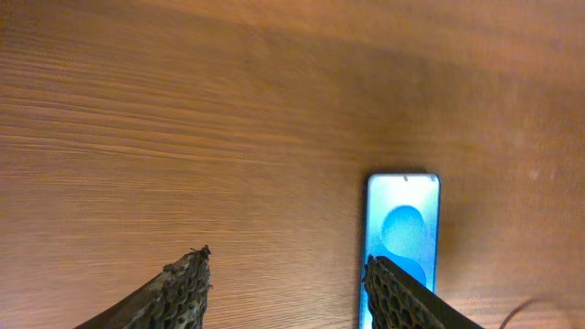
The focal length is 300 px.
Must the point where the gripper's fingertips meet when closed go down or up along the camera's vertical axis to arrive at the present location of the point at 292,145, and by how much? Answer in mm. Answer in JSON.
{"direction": "up", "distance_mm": 49}

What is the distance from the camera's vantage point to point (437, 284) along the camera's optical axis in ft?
0.95

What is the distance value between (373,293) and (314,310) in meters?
0.17

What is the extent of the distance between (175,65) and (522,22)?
34.5 centimetres

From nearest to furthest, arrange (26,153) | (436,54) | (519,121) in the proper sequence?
(26,153), (436,54), (519,121)

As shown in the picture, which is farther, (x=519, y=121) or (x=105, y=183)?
(x=519, y=121)

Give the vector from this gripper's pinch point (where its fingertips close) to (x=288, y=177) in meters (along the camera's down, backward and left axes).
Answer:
(-0.024, -0.143, 0.003)

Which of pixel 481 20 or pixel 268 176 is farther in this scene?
pixel 481 20

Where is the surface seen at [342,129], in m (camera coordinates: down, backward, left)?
(-0.030, -0.251, -0.041)

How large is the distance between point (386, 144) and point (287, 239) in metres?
0.12

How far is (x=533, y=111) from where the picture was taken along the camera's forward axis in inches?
12.49

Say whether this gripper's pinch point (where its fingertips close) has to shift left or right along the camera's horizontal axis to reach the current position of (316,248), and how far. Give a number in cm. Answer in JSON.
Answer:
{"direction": "right", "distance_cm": 2.1}

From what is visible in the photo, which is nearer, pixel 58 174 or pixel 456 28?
pixel 58 174

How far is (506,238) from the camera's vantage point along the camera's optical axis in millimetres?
314

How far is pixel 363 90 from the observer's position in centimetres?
25.5

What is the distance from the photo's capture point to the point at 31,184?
7.39 inches

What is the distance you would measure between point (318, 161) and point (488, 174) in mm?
188

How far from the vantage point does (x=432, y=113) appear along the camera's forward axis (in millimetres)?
278

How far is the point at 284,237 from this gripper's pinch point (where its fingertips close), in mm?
147

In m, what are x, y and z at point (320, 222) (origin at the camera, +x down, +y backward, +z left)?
(0.048, -0.248, -0.023)

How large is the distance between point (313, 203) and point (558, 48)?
0.33 meters

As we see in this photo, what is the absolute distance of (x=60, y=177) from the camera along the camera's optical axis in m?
0.19

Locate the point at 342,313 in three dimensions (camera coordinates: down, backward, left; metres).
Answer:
(0.130, -0.259, -0.043)

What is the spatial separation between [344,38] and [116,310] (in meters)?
0.24

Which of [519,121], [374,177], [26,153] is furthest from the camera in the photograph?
[519,121]

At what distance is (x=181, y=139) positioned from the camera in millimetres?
213

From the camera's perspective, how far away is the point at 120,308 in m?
0.06
